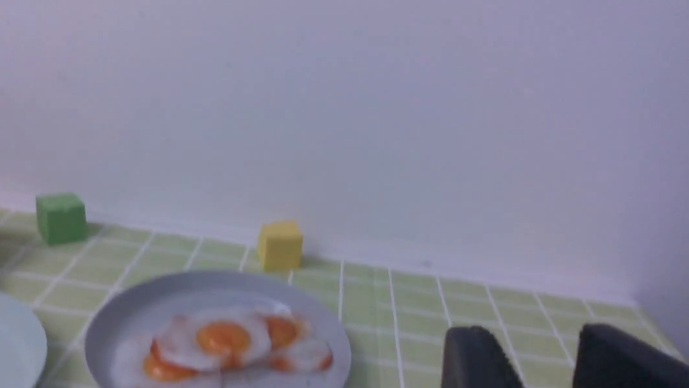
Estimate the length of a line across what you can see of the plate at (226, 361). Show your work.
Real size ~ 18.2 cm
Edges: (86, 361), (350, 361)
Size in the image = 350 - 86 = 264 px
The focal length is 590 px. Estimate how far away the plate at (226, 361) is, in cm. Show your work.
Distance = focal length * real size / size in the image = 590 * 18.2 / 264 = 40.7 cm
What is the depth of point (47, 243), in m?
0.551
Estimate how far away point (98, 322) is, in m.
0.424
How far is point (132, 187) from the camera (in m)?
0.598
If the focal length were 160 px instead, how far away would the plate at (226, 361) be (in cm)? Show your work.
Distance = focal length * real size / size in the image = 160 * 18.2 / 264 = 11.0 cm
